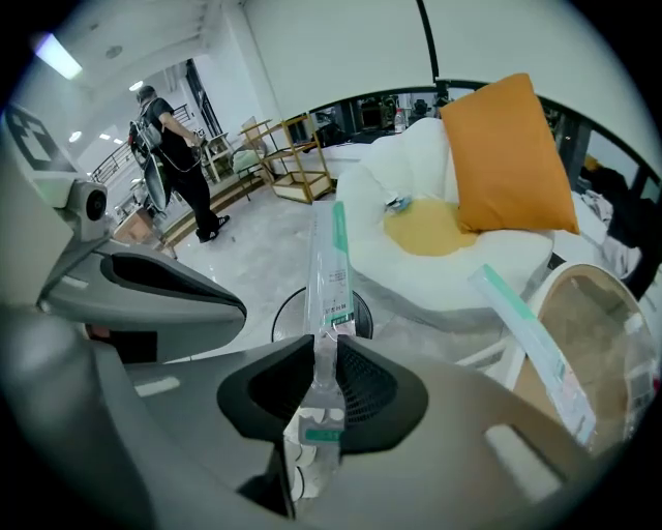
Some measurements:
The point at column 322, row 179 has a depth from the camera of 49 in.
The vector from the black round trash bin at column 289, row 306 to the point at column 277, row 243 has a length of 28 in.
Looking through the camera, the black round trash bin at column 289, row 306 is about 15 in away.
Of the point at column 277, row 243 and the point at column 230, row 176, the one farther from the camera is the point at column 230, row 176.
Of the point at column 412, row 178 and the point at column 282, row 144, the lower depth value goes to the point at column 412, row 178.
Comparing the point at column 254, row 225 and the point at column 296, row 255, the smaller distance from the camera belongs to the point at column 296, row 255.
The point at column 230, row 176 and the point at column 254, row 225 sit about 77 in from each other.
